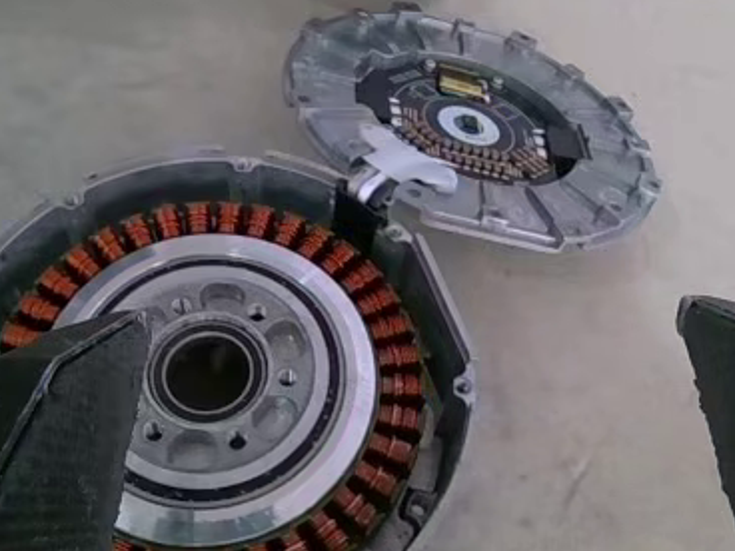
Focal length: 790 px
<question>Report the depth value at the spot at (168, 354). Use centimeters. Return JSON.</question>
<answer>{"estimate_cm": 10.9}</answer>
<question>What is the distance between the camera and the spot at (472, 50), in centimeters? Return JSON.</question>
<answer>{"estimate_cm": 17.5}</answer>
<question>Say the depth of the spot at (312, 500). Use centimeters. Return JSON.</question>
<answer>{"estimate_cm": 10.0}</answer>
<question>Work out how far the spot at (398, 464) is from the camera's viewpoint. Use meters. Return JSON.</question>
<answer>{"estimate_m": 0.104}</answer>
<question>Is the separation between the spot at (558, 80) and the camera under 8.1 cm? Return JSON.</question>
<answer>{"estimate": false}</answer>
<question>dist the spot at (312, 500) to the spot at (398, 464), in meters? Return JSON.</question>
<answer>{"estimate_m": 0.012}</answer>
